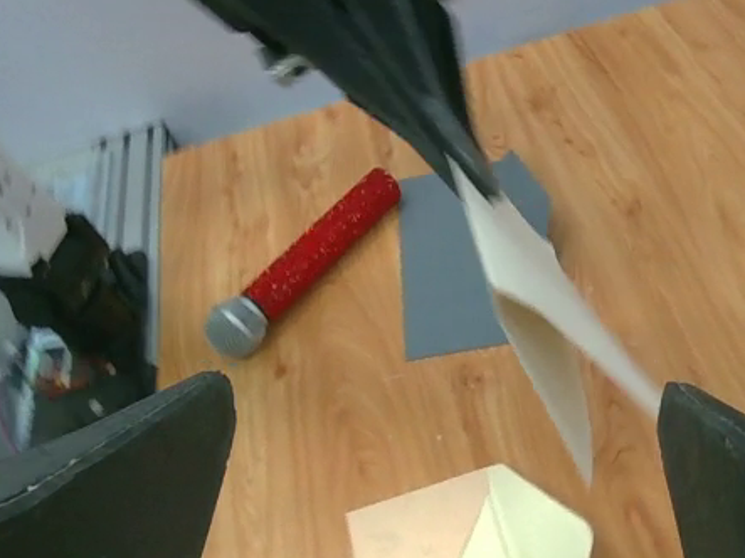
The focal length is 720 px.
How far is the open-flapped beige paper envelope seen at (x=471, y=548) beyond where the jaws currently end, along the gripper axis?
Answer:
5 in
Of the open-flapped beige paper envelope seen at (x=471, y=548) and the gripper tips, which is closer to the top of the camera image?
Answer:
the gripper tips
